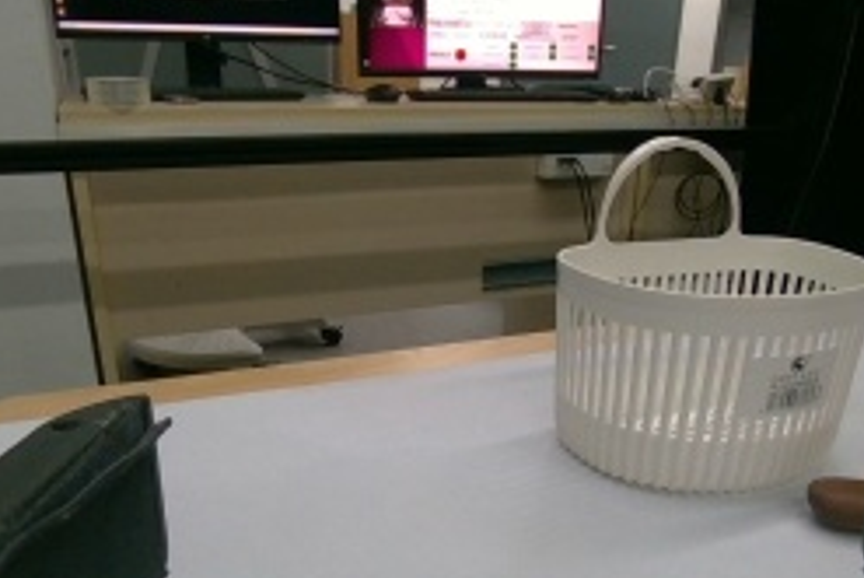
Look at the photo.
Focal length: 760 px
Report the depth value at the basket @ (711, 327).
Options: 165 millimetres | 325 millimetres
325 millimetres
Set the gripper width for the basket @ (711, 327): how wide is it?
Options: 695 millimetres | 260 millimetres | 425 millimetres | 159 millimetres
159 millimetres
